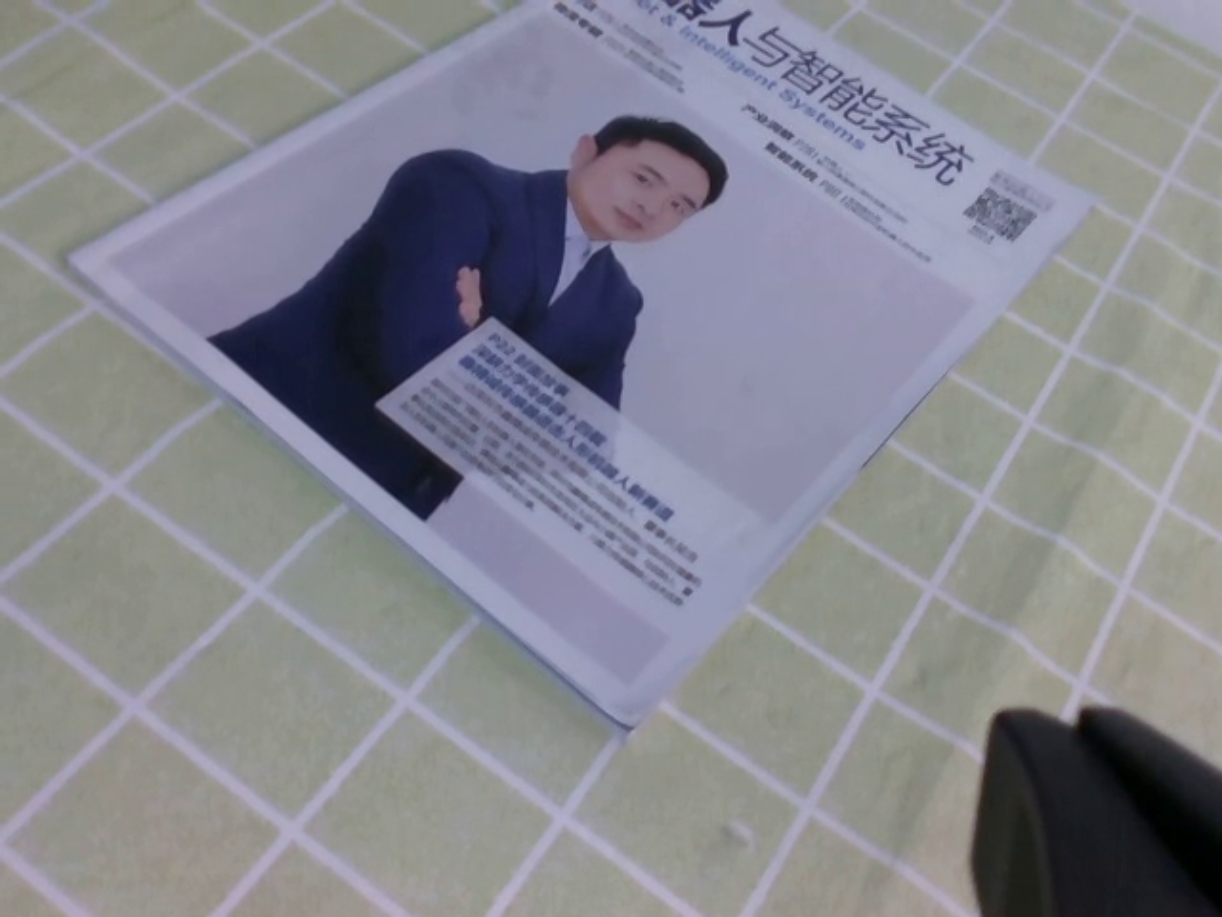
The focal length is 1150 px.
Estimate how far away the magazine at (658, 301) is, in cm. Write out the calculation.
True size ≈ 21.2 cm
Edges: (387, 81), (861, 467)
Apparent size = √((861 − 387)² + (467 − 81)²) = 611 px
Depth = focal length × true size / apparent size = 1150 × 21.2 / 611 = 39.9 cm
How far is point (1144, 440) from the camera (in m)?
0.387
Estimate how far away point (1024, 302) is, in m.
0.412
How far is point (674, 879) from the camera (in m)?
0.278
